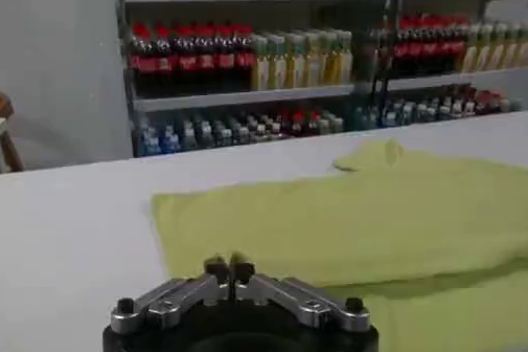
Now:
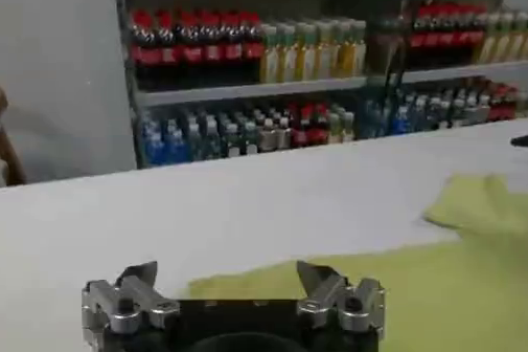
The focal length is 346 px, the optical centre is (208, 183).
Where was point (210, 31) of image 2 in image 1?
[204, 42]
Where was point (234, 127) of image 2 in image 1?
[228, 132]
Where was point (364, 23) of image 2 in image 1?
[350, 34]
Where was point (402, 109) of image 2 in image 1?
[390, 115]
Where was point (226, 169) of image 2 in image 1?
[210, 157]
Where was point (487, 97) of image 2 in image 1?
[472, 104]
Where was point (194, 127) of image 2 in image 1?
[190, 132]
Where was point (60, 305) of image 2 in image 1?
[59, 256]
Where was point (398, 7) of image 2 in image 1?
[382, 19]
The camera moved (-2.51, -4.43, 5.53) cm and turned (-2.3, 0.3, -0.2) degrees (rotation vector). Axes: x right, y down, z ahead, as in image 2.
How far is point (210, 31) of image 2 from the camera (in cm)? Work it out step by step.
Same point in image 1: (204, 42)
Lens distortion: small
Without the rotation = (204, 42) rotated by (2.3, -0.3, 0.2) degrees = (203, 25)
Disparity in x = 203 - 210 = -7 px, too small to triangulate
Depth by eye ≈ 115.7 cm
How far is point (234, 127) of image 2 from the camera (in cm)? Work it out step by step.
Same point in image 1: (228, 132)
Lens distortion: small
Without the rotation = (228, 132) rotated by (2.3, -0.3, 0.2) degrees = (227, 118)
Disparity in y = 118 - 127 = -9 px, too small to triangulate
Depth by eye ≈ 131.2 cm
